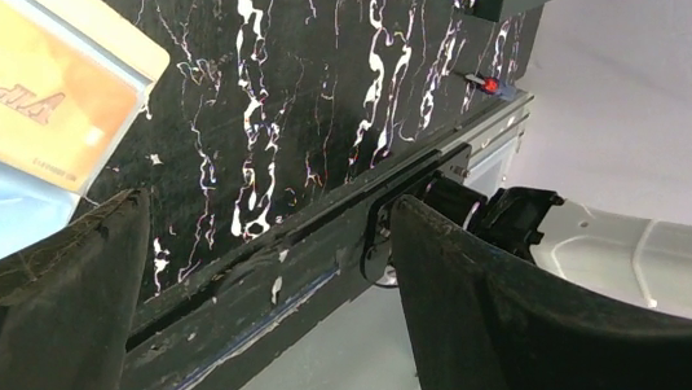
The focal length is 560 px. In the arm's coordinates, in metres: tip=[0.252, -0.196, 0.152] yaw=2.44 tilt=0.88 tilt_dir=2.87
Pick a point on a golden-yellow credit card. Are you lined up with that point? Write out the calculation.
Golden-yellow credit card: at (17, 96)
Spot straight below the gripper: (30, 62)
Error right in the picture ~ -0.008 m
Error up in the picture ~ -0.012 m
Picture right, in the arm's axes = (cos(yaw), sin(yaw)) = (cos(2.44), sin(2.44)) = (-0.764, 0.645)
Picture up, in the arm's axes = (-sin(yaw), cos(yaw)) = (-0.645, -0.764)
Move = error right * picture right + error up * picture up = -0.008 * (-0.764, 0.645) + (-0.012) * (-0.645, -0.764) = (0.014, 0.004) m
Goal = tip + move = (0.252, -0.196) + (0.014, 0.004) = (0.266, -0.192) m
Length of the move = sqrt(0.014**2 + 0.004**2) = 0.015 m
Lined up (within 0.02 m)? 0.015 < 0.02, so yes
